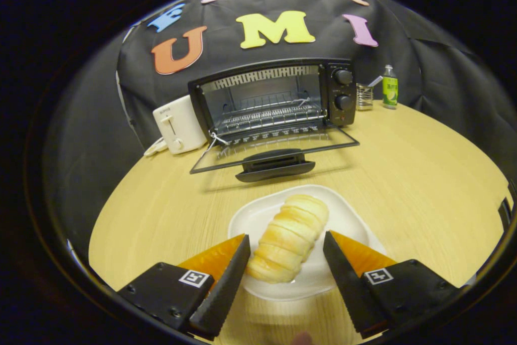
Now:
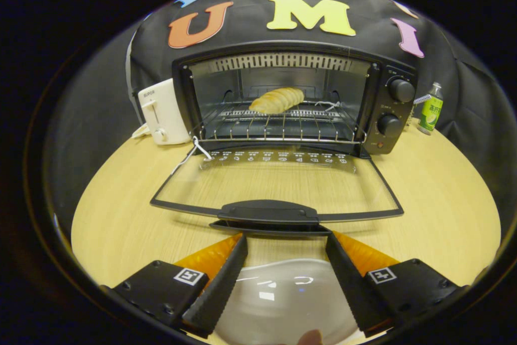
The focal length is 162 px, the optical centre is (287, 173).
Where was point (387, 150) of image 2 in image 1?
[350, 121]
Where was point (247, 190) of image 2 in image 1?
hidden
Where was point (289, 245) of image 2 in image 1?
[294, 181]
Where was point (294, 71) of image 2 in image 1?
[272, 82]
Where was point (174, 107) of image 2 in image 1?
[191, 117]
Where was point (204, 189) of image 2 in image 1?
[226, 166]
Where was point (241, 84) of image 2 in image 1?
[232, 99]
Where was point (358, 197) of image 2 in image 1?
[334, 151]
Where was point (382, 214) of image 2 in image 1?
[345, 145]
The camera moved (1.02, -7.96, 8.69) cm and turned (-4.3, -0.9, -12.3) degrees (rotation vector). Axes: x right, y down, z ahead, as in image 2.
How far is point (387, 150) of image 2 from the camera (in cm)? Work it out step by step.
In image 1: (350, 121)
Lens distortion: too large to triangulate
Depth by eye ≈ 22.2 cm
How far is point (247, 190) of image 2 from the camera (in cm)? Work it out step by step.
In image 1: hidden, so can't triangulate
Depth by eye ≈ 18.8 cm
